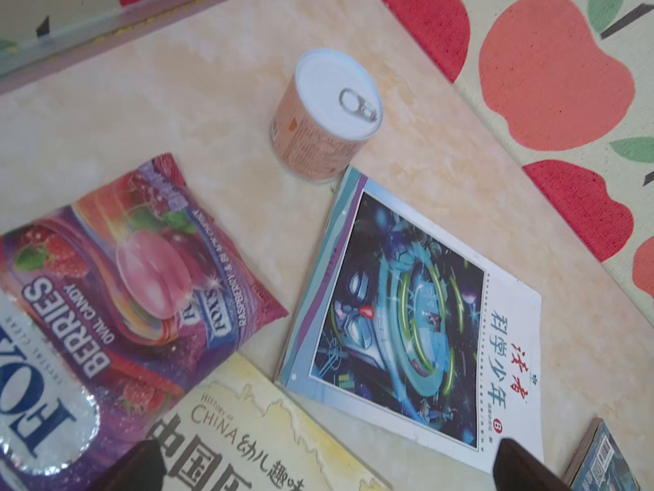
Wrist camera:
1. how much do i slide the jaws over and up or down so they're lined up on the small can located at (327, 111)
I'd say 0.001 meters left and 0.064 meters up.
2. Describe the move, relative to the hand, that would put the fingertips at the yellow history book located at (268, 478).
To get to the yellow history book located at (268, 478): 0.037 meters left, 0.123 meters down and 0.071 meters forward.
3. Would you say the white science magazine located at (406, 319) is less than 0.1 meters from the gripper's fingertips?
no
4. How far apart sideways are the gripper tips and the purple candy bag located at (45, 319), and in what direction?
Roughly 0.140 meters left for the purple candy bag located at (45, 319).
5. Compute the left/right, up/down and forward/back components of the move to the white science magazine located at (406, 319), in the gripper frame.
The fingertips will meet the white science magazine located at (406, 319) after a gripper-frame move of 0.067 meters right, 0.089 meters down and 0.179 meters forward.
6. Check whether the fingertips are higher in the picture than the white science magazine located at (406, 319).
No.
